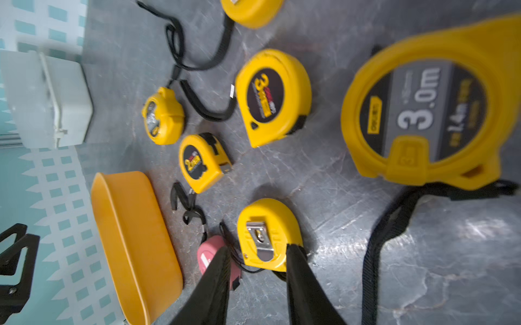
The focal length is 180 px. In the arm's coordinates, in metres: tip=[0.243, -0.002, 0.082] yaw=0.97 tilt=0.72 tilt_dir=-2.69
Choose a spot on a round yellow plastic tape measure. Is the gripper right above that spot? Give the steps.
Round yellow plastic tape measure: at (205, 163)
Where the gripper would land: (308, 214)
Error right in the picture ~ -0.097 m
Error up in the picture ~ 0.033 m
Picture right, in the arm's axes = (cos(yaw), sin(yaw)) = (cos(0.97), sin(0.97)) = (0.565, 0.825)
Picture up, in the arm's axes = (-sin(yaw), cos(yaw)) = (-0.825, 0.565)
Move = error right * picture right + error up * picture up = -0.097 * (0.565, 0.825) + 0.033 * (-0.825, 0.565) = (-0.082, -0.061) m
New position = tip + move = (0.243, -0.002) + (-0.082, -0.061) = (0.161, -0.063) m
Distance to move = sqrt((-0.082)**2 + (-0.061)**2) = 0.102 m
Lined up (within 0.02 m)? 0.102 >= 0.02, so no
